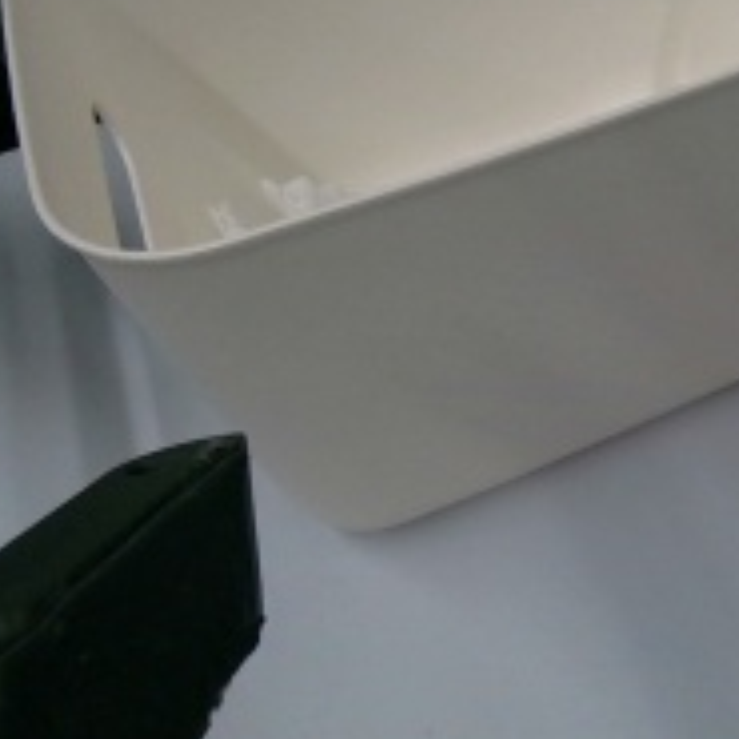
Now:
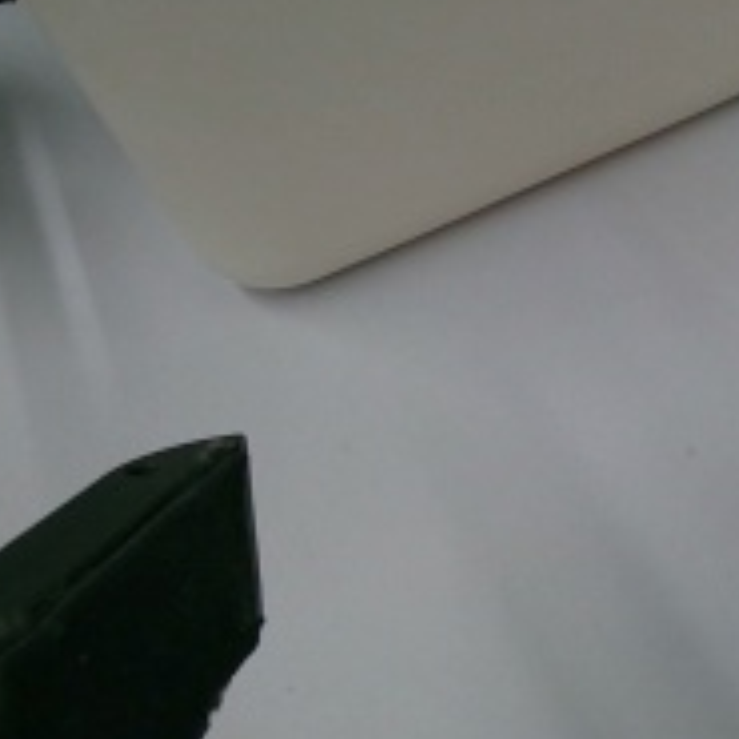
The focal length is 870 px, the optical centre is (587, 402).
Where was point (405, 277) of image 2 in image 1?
[502, 519]
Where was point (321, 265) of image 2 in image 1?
[419, 509]
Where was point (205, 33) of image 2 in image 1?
[331, 360]
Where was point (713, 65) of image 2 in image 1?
out of view
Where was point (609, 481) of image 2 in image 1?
out of view
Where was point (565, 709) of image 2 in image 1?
out of view
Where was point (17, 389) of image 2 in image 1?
hidden
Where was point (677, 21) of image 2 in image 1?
out of view
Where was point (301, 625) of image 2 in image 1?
out of view
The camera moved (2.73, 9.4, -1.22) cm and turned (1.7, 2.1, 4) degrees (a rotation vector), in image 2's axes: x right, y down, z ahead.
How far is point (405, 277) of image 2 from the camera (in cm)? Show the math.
Match in image 1: (502, 519)
Lens distortion: small
Without the rotation = (502, 519) rotated by (-1.7, -2.1, -4) degrees = (479, 553)
Disparity in y = 553 − 277 = 276 px
Pixels from centre = 553 − 402 = 151 px
Depth = (focal length × move down − pixels from centre × move ahead) / disparity = (870 × 9.4 − 151 × (-1.22)) / 276 = (8178 − (-184.22)) / 276 = 8362.22 / 276 = 30.3 cm
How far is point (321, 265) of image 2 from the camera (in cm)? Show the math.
Match in image 1: (419, 509)
Lens distortion: small
Without the rotation = (419, 509) rotated by (-1.7, -2.1, -4) degrees = (394, 549)
Disparity in y = 549 − 265 = 284 px
Pixels from centre = 549 − 402 = 147 px
Depth = (focal length × move down − pixels from centre × move ahead) / disparity = (870 × 9.4 − 147 × (-1.22)) / 284 = (8178 − (-179.34)) / 284 = 8357.34 / 284 = 29.4 cm
